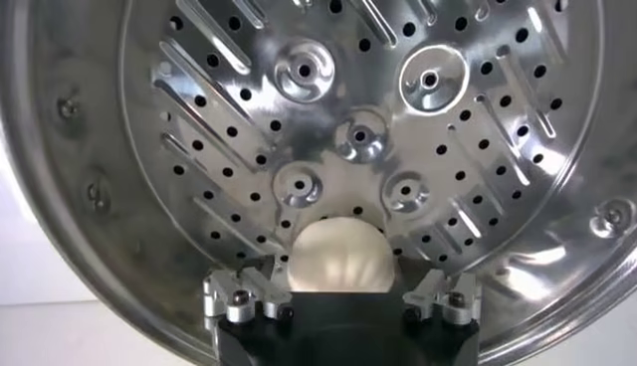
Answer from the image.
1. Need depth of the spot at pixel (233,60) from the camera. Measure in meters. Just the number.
0.181
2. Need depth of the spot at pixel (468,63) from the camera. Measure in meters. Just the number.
0.183
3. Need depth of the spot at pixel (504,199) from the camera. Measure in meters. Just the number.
0.225
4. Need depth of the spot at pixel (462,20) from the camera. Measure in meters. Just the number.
0.173
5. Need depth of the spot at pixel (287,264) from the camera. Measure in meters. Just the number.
0.257
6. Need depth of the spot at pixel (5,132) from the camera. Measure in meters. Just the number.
0.122
